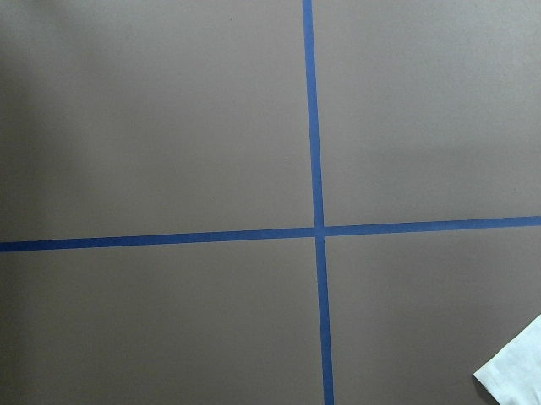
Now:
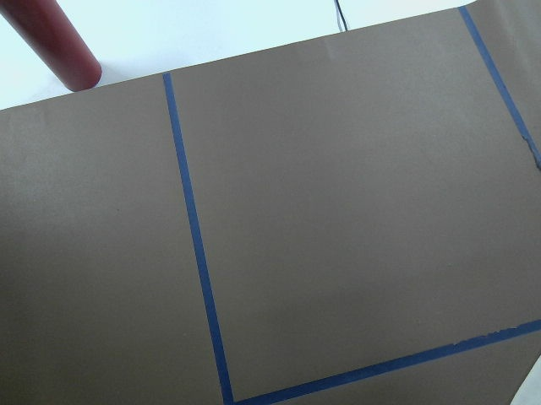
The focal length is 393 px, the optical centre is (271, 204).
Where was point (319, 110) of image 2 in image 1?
out of view
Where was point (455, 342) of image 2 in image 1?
out of view
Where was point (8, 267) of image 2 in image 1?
[114, 59]
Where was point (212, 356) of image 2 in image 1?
[309, 182]
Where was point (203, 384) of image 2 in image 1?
[297, 205]
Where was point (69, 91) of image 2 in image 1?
out of view
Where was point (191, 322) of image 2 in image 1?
[293, 148]
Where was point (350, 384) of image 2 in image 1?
[436, 232]
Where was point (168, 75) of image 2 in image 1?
out of view
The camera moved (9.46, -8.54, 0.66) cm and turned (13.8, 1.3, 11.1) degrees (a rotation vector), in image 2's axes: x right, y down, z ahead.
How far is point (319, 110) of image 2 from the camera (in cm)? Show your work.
In image 1: out of view, so can't triangulate
Estimated depth ≈ 48.1 cm
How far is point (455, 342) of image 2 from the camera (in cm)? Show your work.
In image 1: out of view, so can't triangulate
Estimated depth ≈ 39.6 cm
